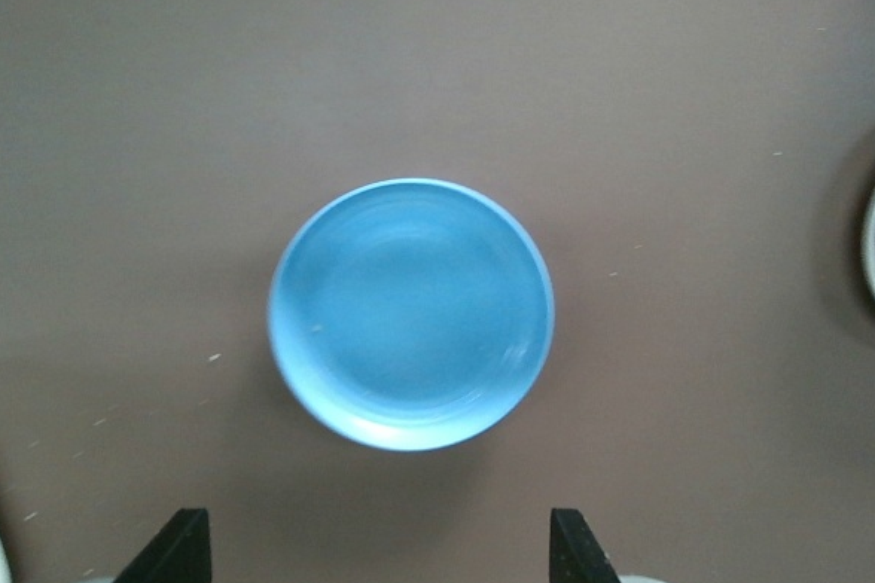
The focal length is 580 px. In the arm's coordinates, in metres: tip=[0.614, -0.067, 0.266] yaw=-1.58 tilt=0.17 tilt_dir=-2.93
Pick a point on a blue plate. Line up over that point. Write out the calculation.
Blue plate: pixel (411, 314)
Going straight down, the gripper lands at: (389, 295)
Error right in the picture ~ 0.015 m
Error up in the picture ~ -0.015 m
Picture right, in the arm's axes = (cos(yaw), sin(yaw)) = (cos(-1.58), sin(-1.58)) = (-0.009, -1.000)
Picture up, in the arm's axes = (-sin(yaw), cos(yaw)) = (1.000, -0.009)
Move = error right * picture right + error up * picture up = 0.015 * (-0.009, -1.000) + (-0.015) * (1.000, -0.009) = (-0.015, -0.015) m
Target = tip + move = (0.614, -0.067) + (-0.015, -0.015) = (0.599, -0.082) m
Length of the move = sqrt((-0.015)**2 + (-0.015)**2) = 0.021 m
Already lined up (within 0.02 m)? 0.021 >= 0.02, so no
